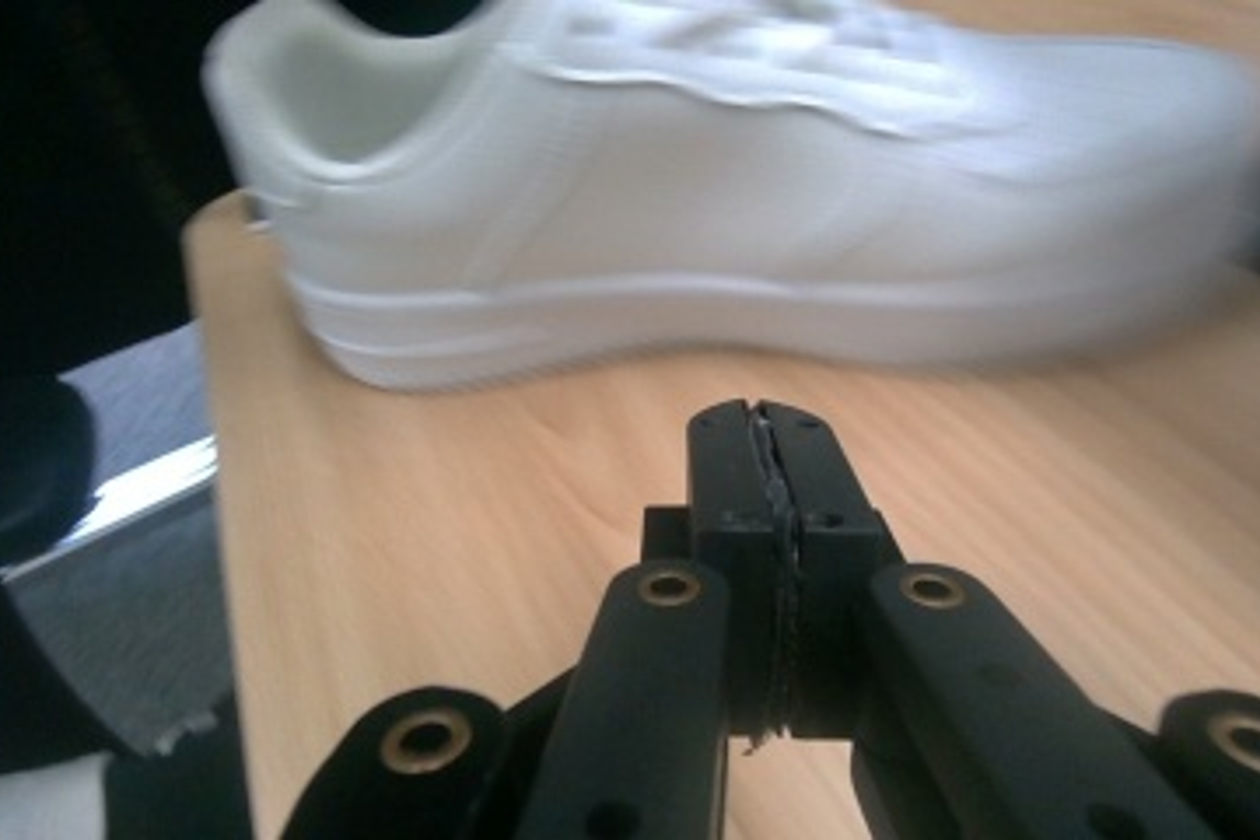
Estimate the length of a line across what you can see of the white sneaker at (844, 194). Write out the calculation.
Physical size ~ 26.1 cm
Edges: (253, 194), (1258, 194)
Size in the image = 1258 - 253 = 1005 px
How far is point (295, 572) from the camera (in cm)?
20.0
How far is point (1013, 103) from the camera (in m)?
0.180
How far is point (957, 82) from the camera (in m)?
0.179
